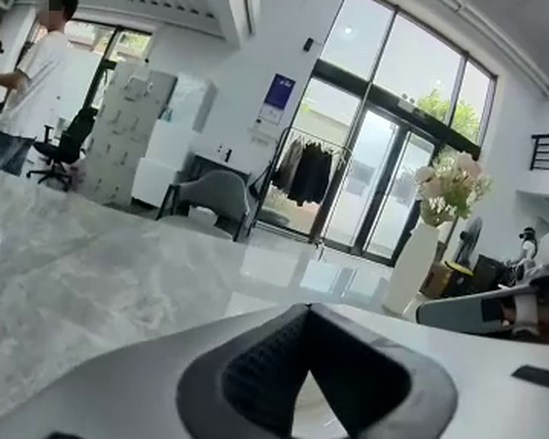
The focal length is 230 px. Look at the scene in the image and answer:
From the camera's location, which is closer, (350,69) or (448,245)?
(350,69)

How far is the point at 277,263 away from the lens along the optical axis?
1.894 ft

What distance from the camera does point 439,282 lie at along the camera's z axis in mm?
3011

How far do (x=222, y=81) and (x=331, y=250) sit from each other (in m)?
3.019

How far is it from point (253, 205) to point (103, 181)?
202.6cm

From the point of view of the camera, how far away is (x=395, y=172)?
3523mm

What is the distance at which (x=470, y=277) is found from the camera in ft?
9.813

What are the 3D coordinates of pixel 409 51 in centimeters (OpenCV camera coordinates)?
(228.4, -292.1, 298.6)

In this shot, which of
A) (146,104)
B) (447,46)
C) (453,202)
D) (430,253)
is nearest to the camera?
(453,202)

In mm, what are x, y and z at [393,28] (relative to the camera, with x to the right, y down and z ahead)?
(1989, -3306, 2885)

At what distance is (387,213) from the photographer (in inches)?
145.15

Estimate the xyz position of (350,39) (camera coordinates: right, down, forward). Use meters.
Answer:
(1.163, -2.898, 2.933)

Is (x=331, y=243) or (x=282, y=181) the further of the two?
(x=331, y=243)

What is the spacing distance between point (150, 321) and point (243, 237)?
8.874 feet

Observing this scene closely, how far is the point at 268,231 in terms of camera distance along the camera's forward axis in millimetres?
3584

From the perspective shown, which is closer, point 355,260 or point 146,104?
point 146,104

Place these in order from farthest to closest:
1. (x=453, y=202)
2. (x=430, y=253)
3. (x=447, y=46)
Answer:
1. (x=447, y=46)
2. (x=430, y=253)
3. (x=453, y=202)

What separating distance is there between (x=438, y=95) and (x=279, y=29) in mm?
2989

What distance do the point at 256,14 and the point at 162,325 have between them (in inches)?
135.04

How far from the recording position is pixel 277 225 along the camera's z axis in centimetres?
363.0

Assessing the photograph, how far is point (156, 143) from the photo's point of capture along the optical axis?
2562mm

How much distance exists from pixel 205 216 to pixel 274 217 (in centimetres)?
108.3

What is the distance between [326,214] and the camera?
3.622m
